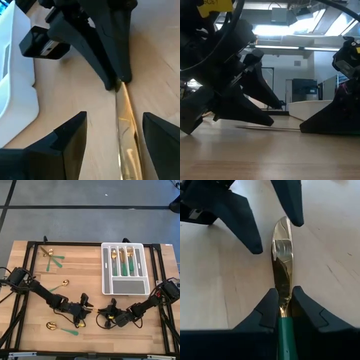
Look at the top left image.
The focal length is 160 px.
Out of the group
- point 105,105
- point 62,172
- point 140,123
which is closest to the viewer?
point 62,172

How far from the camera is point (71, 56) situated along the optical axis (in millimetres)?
226

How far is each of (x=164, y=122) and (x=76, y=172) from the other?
5.2 cm

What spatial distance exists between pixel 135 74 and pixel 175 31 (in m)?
0.048

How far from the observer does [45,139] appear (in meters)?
0.069

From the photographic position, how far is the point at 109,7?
0.426 feet

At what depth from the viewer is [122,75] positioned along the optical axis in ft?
0.462

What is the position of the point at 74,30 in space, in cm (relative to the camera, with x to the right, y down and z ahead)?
(-1.4, -5.6, 15.3)

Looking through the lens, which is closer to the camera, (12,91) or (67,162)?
(67,162)

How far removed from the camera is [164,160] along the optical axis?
74 mm

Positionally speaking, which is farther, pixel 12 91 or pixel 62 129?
pixel 12 91

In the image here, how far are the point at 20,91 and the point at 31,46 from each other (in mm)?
57

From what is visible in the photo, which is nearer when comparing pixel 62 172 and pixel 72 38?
pixel 62 172

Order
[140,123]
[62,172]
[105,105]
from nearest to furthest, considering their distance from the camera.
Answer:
[62,172] → [140,123] → [105,105]

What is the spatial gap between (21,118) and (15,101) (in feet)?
0.094

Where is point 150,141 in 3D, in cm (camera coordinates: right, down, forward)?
(3.4, 2.9, 8.9)

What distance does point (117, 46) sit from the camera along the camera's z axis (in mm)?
135

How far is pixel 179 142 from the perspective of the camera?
0.063 meters

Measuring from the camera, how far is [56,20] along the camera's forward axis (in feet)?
0.546

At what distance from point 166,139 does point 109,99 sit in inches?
3.38

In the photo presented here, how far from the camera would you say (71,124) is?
3.35 inches

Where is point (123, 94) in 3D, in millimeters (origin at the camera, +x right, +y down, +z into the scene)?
(30, 4, 143)
